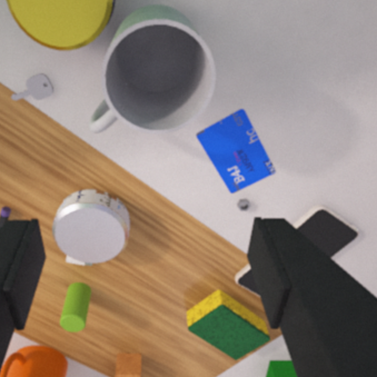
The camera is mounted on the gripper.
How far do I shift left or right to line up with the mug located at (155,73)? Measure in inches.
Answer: right by 0.4 inches
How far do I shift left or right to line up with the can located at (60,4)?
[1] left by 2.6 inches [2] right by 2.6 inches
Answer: [1] left by 2.6 inches
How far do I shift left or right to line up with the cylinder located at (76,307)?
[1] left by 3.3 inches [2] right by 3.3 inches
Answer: [1] left by 3.3 inches
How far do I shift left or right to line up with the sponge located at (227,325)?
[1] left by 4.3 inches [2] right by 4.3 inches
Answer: [2] right by 4.3 inches
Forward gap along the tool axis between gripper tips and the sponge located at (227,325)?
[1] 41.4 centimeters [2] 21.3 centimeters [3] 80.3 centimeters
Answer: [2] 21.3 centimeters
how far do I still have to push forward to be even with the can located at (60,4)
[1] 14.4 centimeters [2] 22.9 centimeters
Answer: [2] 22.9 centimeters
